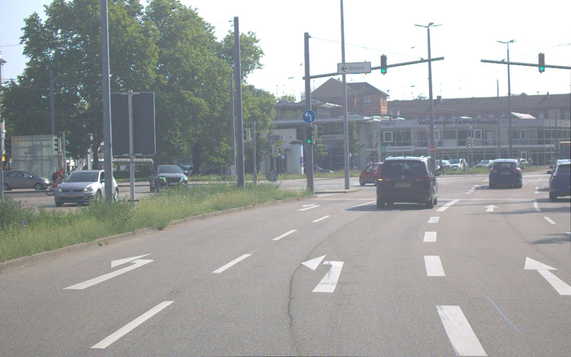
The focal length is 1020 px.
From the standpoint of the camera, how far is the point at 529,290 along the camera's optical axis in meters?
12.5

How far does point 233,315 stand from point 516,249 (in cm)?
914

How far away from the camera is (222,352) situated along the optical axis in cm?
829

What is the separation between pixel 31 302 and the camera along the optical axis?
11.2 m

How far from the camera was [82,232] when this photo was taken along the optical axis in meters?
18.0

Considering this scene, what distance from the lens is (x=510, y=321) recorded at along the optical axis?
1005 cm

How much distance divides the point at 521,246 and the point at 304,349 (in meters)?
11.2

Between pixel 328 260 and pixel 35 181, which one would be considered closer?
pixel 328 260

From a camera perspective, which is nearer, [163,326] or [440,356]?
[440,356]

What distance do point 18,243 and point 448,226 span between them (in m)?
11.9

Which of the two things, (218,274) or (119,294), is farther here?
(218,274)

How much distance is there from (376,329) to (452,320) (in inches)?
41.1

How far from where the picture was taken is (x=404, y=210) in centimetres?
3156

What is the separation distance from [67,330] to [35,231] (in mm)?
8268

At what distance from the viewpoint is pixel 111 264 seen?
50.2 feet

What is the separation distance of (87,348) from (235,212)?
2091 cm

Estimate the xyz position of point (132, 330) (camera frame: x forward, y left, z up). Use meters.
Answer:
(9.29, 1.37, -1.40)

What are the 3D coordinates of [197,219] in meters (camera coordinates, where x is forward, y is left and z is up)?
(25.40, 2.16, -1.10)

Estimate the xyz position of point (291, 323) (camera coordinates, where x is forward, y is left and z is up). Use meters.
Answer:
(9.72, -0.08, -1.41)

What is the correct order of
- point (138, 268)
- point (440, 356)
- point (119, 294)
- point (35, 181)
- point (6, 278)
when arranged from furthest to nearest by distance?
point (35, 181) → point (138, 268) → point (6, 278) → point (119, 294) → point (440, 356)

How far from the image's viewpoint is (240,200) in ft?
99.5

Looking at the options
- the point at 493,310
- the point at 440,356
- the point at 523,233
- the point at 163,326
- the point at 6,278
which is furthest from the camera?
the point at 523,233

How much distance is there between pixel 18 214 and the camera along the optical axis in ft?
63.4
